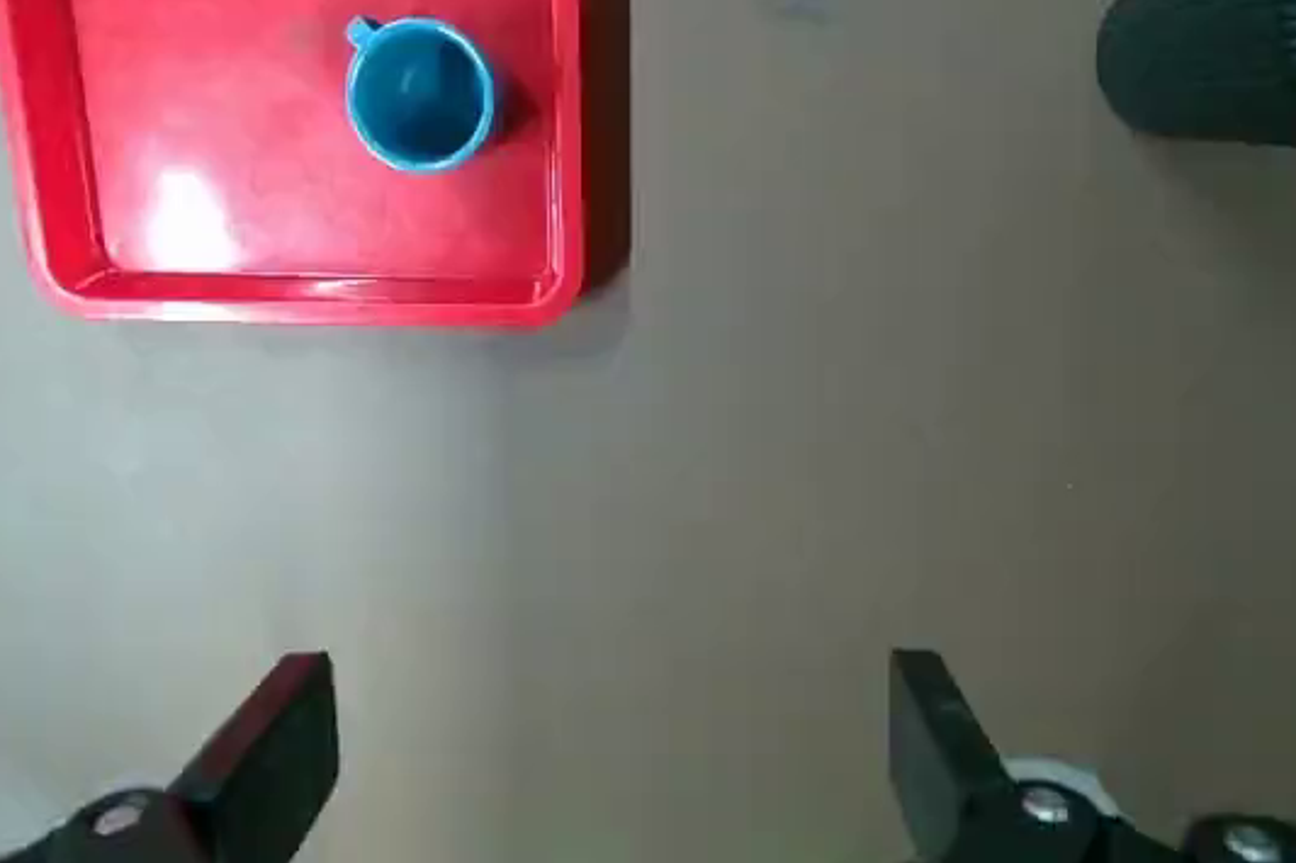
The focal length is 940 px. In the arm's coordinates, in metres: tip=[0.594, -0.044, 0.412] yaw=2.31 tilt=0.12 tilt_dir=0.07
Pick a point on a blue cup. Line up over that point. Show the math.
Blue cup: at (417, 83)
Spot straight below the gripper: (713, 276)
Error right in the picture ≈ -0.164 m
Error up in the picture ≈ 0.111 m
Picture right, in the arm's axes = (cos(yaw), sin(yaw)) = (cos(2.31), sin(2.31)) = (-0.674, 0.739)
Picture up, in the arm's axes = (-sin(yaw), cos(yaw)) = (-0.739, -0.674)
Move = error right * picture right + error up * picture up = -0.164 * (-0.674, 0.739) + 0.111 * (-0.739, -0.674) = (0.029, -0.196) m
New position = tip + move = (0.594, -0.044) + (0.029, -0.196) = (0.623, -0.240) m
Distance to move = sqrt(0.029^2 + (-0.196)^2) = 0.198 m
Lined up to begin with (within 0.02 m)? 0.198 >= 0.02, so no
